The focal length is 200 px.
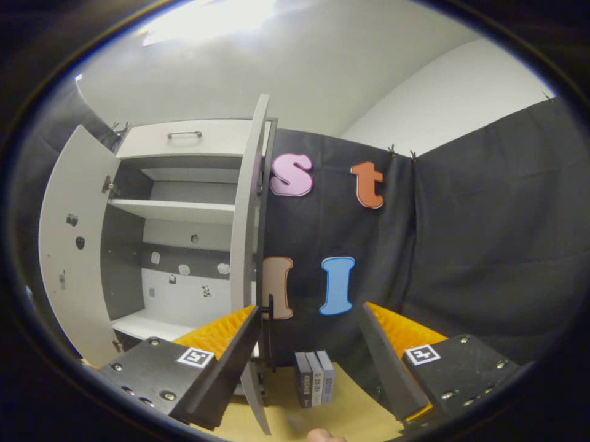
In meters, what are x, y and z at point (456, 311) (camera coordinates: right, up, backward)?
(0.657, -0.423, -0.519)

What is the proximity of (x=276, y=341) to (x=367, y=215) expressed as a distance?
2.501 ft

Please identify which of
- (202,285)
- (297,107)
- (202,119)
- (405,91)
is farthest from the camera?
(297,107)

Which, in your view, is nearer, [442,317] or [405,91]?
[442,317]

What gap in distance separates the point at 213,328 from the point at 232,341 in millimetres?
21

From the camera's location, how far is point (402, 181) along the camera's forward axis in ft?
3.135

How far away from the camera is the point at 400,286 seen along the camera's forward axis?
0.816 metres

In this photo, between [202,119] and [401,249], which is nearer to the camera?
[202,119]

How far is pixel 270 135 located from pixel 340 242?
0.555 meters

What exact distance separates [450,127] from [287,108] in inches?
74.50

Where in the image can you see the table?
[345, 411]

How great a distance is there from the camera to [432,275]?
70.7 centimetres

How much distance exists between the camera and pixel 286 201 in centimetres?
81.6

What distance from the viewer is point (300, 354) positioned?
44.2 centimetres

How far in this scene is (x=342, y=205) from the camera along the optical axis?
2.803ft

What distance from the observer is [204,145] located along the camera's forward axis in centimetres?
47.6

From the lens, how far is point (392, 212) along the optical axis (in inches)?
34.80

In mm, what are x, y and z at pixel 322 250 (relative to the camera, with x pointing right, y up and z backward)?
(115, -140, -798)
